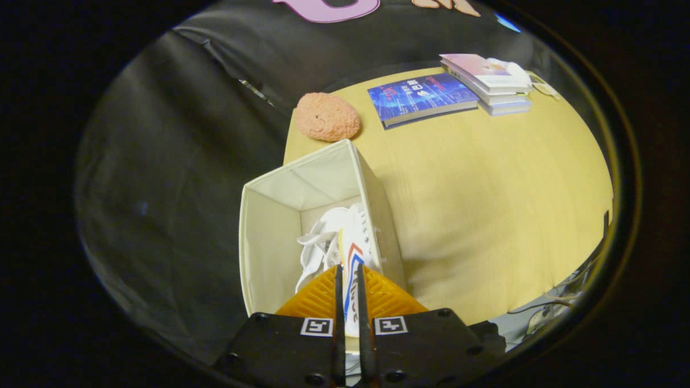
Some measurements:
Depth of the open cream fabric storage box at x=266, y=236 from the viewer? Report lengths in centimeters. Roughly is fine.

Approx. 28 cm

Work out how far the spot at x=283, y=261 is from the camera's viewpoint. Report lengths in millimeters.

Approx. 293 mm

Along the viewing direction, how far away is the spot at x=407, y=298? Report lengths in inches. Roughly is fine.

Approx. 4 in

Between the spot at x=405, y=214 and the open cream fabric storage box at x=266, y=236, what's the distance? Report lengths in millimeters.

Approx. 245 mm

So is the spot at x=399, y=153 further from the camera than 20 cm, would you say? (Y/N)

Y

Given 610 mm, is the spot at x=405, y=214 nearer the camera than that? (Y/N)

Y

